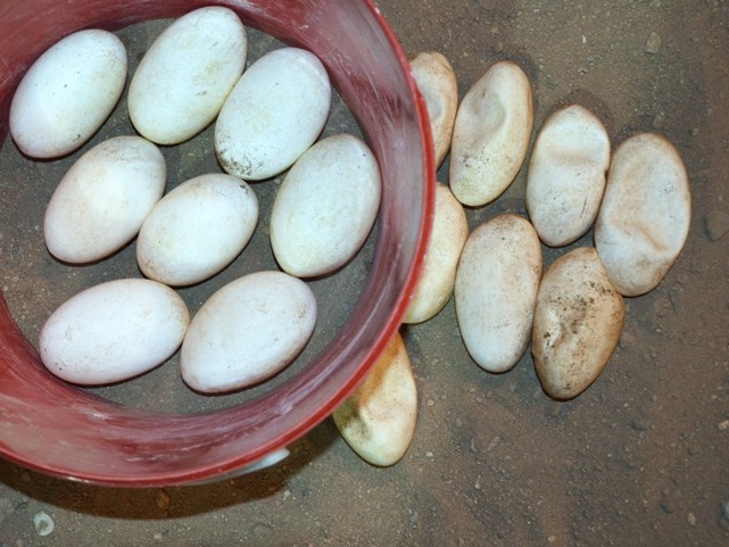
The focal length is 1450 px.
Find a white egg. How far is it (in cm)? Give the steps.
Location: (643, 213)
Edges: (631, 295), (654, 133)
Size in the image = √((654 - 631)² + (295 - 133)²) = 164 px
Real size ≈ 7.4 cm
Depth = focal length × real size / size in the image = 1450 × 7.4 / 164 = 65.4 cm
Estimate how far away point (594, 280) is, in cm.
64.4
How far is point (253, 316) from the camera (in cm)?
60.8
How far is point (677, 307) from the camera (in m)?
0.666
